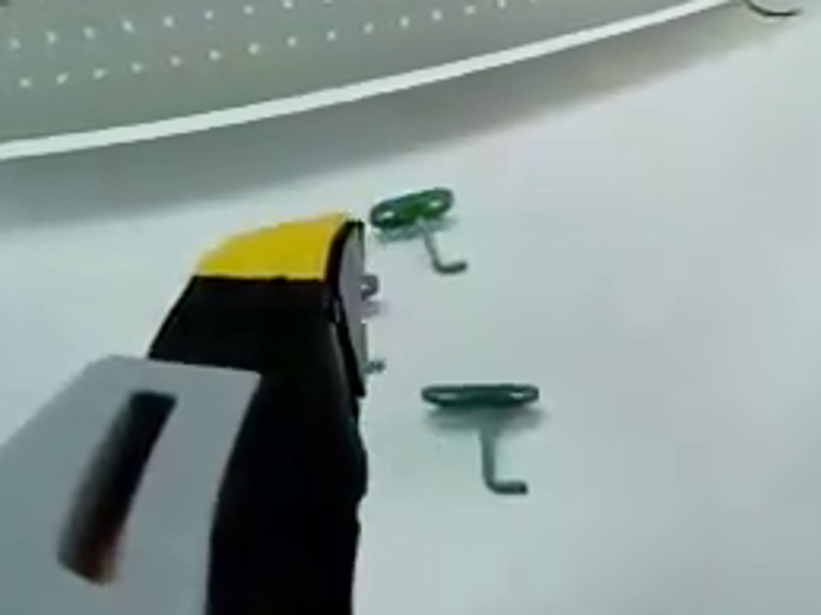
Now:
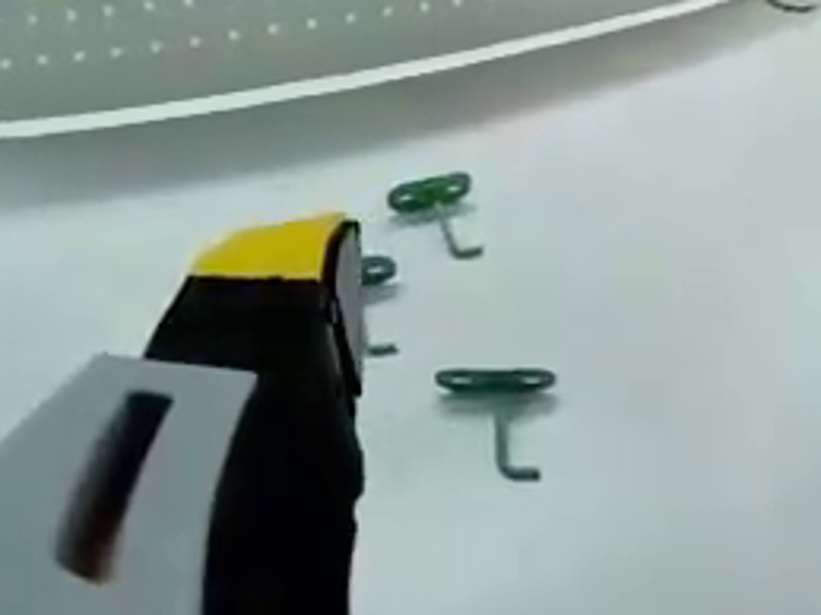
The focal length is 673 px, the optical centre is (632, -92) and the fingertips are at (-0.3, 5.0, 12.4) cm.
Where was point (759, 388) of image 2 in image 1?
[746, 399]
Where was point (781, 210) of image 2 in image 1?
[764, 220]
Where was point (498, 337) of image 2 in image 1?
[483, 352]
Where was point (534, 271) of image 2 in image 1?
[518, 285]
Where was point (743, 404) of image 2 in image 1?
[730, 415]
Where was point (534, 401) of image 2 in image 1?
[519, 415]
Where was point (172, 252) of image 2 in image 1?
[162, 269]
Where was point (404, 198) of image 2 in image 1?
[386, 215]
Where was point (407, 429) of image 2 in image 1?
[399, 440]
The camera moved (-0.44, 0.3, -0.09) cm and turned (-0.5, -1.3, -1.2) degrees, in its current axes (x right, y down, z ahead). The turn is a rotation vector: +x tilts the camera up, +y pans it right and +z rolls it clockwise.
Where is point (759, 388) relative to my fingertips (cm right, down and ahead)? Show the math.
In image 1: (746, 399)
Lens distortion: too large to triangulate
Estimated depth ≈ 21.7 cm
Right of the camera ≈ 5.1 cm
Down from the camera ≈ 19.4 cm
From the fingertips = (right, down, depth) - fingertips = (5.1, 19.4, 21.7) - (-0.3, 5.0, 12.4) = (5.4, 14.4, 9.3) cm
Between the fingers? no
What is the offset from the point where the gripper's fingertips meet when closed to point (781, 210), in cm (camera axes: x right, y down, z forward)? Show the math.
In image 1: (764, 220)
Lens distortion: too large to triangulate
Estimated depth ≈ 33.3 cm
Right of the camera ≈ 8.1 cm
Down from the camera ≈ 16.4 cm
From the fingertips = (right, down, depth) - fingertips = (8.1, 16.4, 33.3) - (-0.3, 5.0, 12.4) = (8.4, 11.4, 20.9) cm
Between the fingers? no
